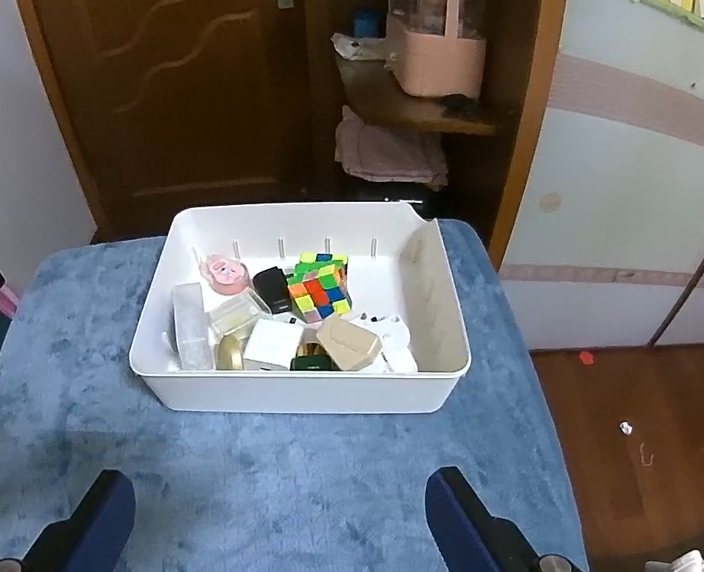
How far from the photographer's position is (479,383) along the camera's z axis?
1.544 feet

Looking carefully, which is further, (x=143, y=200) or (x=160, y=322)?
(x=143, y=200)

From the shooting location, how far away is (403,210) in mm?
546

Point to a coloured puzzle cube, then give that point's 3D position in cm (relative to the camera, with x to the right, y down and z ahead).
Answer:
[319,286], at (-3.4, 0.0, 48.5)

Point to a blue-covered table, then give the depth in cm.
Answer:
(276,533), 35.1 cm

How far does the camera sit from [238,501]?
370 millimetres

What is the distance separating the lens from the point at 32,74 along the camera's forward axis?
104.7 centimetres

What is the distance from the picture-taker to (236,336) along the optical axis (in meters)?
0.492

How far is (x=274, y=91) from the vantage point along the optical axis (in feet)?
4.303

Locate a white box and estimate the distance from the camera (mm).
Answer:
(272, 345), 459 mm

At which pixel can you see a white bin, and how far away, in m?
(298, 399), 0.407 m

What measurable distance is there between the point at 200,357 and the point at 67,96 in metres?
1.270

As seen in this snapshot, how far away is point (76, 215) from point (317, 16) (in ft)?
3.392

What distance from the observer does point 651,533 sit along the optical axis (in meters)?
0.929

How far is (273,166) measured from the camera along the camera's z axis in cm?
150.7

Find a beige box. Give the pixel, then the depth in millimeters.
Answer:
(349, 345), 428 millimeters

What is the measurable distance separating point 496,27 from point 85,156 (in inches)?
52.35

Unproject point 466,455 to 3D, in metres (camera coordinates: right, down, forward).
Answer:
(0.114, 0.158, 0.412)

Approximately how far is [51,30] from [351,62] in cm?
90.7

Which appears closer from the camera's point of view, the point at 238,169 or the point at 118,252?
the point at 118,252

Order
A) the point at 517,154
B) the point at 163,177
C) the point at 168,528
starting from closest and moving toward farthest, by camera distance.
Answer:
the point at 168,528
the point at 517,154
the point at 163,177

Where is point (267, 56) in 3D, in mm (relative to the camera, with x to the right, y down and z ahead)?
(-221, -688, 1228)
